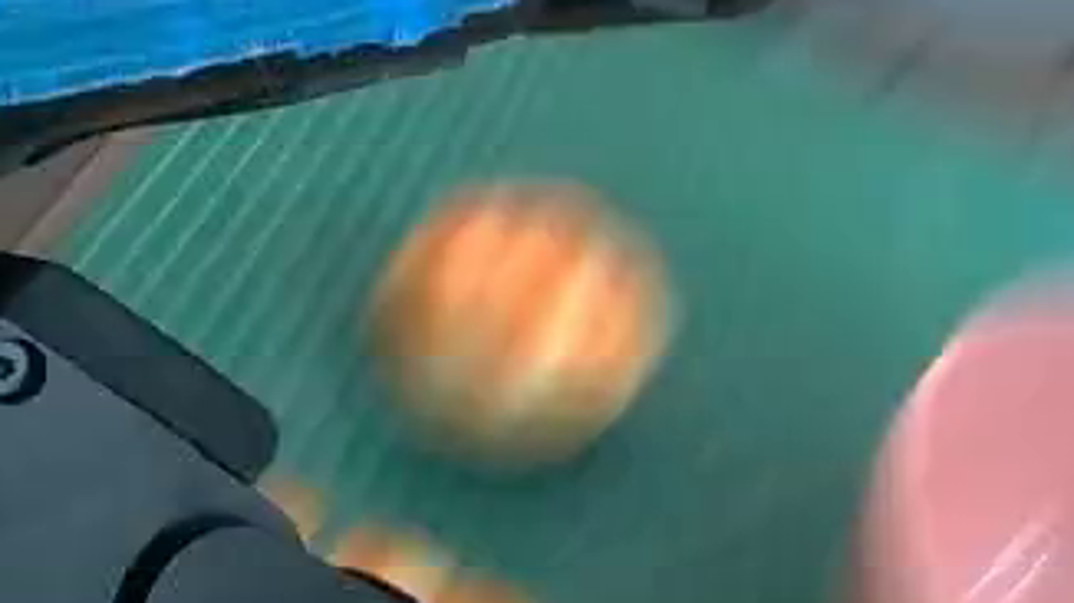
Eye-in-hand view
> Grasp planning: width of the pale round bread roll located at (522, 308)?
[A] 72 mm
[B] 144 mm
A
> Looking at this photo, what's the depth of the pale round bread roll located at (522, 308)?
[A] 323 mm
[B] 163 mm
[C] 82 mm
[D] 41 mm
A
